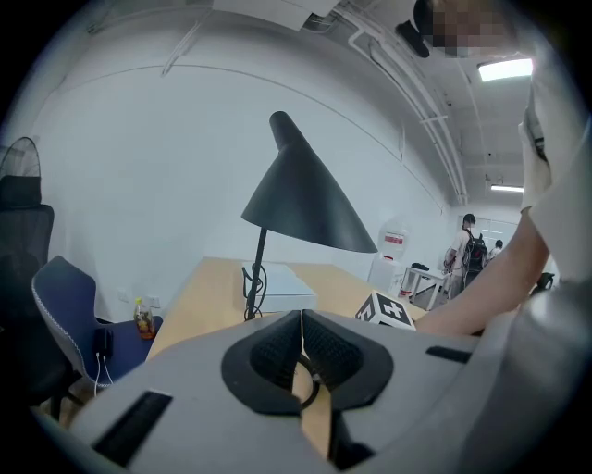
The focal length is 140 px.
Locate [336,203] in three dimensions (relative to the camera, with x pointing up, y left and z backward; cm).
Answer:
(3.3, -3.5, -12.3)

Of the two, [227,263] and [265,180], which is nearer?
[265,180]

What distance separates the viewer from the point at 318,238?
4.17 inches

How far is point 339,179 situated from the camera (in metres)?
1.082

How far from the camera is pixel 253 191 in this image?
837 millimetres

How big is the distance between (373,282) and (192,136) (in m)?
1.987

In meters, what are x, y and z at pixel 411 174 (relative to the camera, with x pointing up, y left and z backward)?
(0.921, -1.610, -1.566)

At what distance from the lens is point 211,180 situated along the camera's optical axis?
72.2 cm

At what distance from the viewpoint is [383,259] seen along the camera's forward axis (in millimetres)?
1349

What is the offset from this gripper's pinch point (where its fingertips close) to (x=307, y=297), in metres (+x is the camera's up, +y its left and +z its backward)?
(-0.148, -0.025, -0.348)

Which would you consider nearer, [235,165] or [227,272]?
[227,272]

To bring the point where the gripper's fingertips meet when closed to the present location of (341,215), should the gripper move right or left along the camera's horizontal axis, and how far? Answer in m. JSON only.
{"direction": "right", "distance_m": 0.031}

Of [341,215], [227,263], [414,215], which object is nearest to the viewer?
[341,215]

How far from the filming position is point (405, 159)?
1.471m

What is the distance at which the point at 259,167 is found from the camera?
824 millimetres

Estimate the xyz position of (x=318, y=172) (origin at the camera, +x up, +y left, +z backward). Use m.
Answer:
(0.068, -0.021, -0.135)

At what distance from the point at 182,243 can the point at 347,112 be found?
5.631ft

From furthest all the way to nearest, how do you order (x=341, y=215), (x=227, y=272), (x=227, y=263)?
(x=227, y=263), (x=227, y=272), (x=341, y=215)

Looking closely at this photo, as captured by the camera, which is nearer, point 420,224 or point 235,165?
point 235,165

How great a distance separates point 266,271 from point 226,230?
42.2 cm

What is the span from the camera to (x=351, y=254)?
1.260 m

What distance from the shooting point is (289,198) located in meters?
0.116

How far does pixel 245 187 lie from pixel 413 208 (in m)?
2.233

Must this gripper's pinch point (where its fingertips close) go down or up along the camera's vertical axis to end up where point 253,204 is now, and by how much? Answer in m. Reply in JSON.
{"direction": "up", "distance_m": 0.087}

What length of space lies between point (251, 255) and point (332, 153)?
100.6 cm

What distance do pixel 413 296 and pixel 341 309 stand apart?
8.807 feet

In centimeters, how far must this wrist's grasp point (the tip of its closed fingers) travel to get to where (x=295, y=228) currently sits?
6.3
